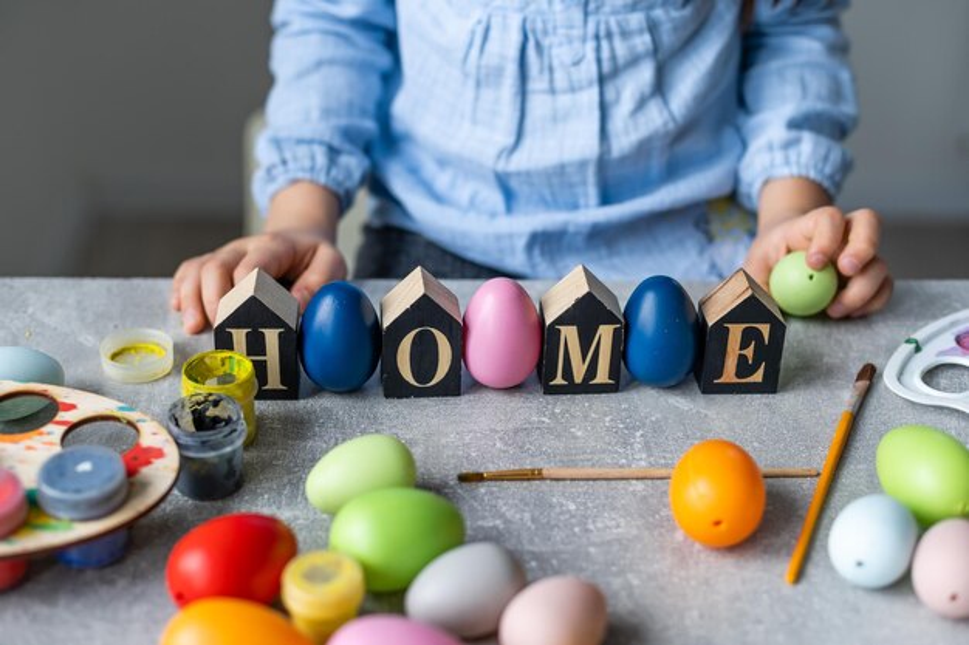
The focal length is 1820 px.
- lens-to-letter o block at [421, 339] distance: 928mm.
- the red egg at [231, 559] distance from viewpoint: 784mm.
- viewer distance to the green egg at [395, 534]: 801mm.
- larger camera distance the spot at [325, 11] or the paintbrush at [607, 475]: The spot at [325, 11].
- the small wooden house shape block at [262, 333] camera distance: 921mm.
